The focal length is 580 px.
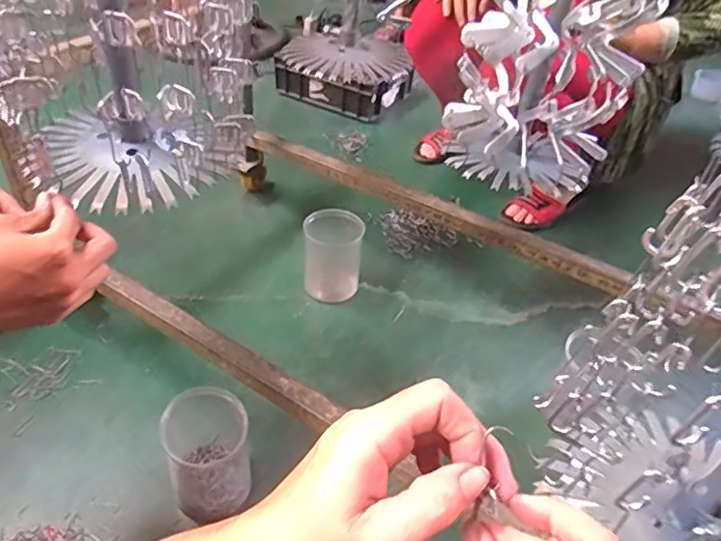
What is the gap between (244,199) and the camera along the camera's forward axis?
4.258 feet

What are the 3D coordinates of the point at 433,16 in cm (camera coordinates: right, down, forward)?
(14.9, -51.7, 118.2)

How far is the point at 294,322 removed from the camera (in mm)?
1010

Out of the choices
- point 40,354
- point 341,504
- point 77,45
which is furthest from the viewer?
point 40,354

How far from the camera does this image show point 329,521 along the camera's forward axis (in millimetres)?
235

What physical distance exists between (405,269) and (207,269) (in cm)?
38.2

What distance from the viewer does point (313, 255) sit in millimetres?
1013

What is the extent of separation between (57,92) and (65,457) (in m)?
0.488

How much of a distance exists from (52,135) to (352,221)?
538mm

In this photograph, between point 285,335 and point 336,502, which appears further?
point 285,335

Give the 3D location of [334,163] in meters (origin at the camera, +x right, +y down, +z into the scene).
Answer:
(-0.050, -0.210, 1.136)

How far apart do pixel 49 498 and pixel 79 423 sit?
0.110m

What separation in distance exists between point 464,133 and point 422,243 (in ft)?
1.403

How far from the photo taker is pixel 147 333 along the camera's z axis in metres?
0.937

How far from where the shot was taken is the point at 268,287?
1057 millimetres

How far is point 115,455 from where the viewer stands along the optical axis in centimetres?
79.1

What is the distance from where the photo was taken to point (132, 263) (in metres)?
1.093

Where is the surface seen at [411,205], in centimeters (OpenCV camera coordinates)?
(9.1, -11.8, 105.4)

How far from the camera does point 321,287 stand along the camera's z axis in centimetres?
105.4

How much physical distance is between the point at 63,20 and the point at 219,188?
2.208 ft

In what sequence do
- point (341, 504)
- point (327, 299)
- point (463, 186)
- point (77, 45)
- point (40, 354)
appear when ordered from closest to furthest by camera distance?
point (341, 504)
point (77, 45)
point (40, 354)
point (327, 299)
point (463, 186)

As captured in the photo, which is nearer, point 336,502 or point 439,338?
point 336,502

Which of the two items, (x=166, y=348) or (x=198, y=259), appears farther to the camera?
(x=198, y=259)
